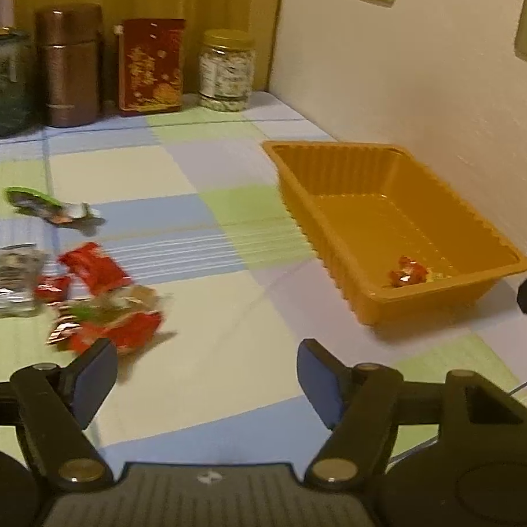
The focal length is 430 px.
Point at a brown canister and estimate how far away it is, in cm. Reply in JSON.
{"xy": [69, 66], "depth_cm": 60.6}
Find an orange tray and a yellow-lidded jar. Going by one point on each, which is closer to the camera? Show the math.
Orange tray: pixel (504, 258), depth ~ 36.8 cm
Yellow-lidded jar: pixel (227, 72), depth ~ 70.7 cm
Depths: 36.8 < 70.7
Closer: orange tray
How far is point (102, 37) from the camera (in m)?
0.62
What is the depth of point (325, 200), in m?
0.53
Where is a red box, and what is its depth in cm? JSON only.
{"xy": [150, 66], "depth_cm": 65.9}
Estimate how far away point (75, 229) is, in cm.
44.5
